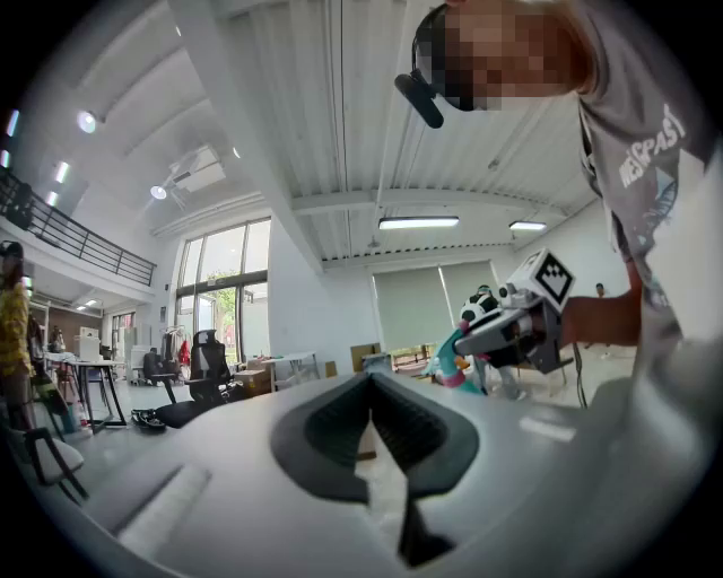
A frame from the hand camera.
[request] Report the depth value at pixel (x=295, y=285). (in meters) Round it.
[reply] 3.64
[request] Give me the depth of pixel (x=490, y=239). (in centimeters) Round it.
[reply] 397
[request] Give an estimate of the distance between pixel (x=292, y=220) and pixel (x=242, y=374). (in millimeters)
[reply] 2718
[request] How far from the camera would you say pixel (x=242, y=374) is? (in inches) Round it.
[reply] 96
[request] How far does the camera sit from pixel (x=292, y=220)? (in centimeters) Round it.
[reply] 190
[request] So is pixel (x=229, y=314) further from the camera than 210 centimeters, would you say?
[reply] Yes.
